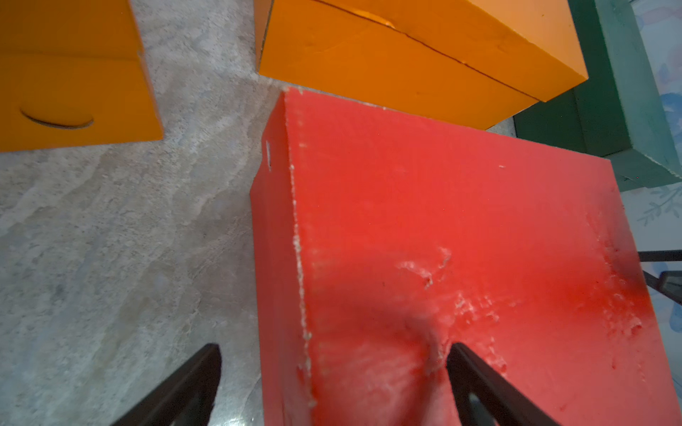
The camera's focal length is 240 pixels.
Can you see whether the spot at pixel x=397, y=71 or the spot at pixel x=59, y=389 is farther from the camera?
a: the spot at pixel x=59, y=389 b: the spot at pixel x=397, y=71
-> b: the spot at pixel x=397, y=71
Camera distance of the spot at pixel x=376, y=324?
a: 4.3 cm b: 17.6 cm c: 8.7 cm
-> c: 8.7 cm
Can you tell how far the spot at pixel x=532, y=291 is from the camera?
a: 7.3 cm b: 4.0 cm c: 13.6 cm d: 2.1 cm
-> c: 13.6 cm
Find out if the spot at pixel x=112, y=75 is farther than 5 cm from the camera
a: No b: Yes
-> b: Yes
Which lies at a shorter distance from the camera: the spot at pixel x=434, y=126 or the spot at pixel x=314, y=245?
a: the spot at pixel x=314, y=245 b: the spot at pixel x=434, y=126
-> a: the spot at pixel x=314, y=245
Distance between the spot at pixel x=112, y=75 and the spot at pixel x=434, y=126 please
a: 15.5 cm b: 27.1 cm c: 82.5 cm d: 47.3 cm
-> a: 15.5 cm
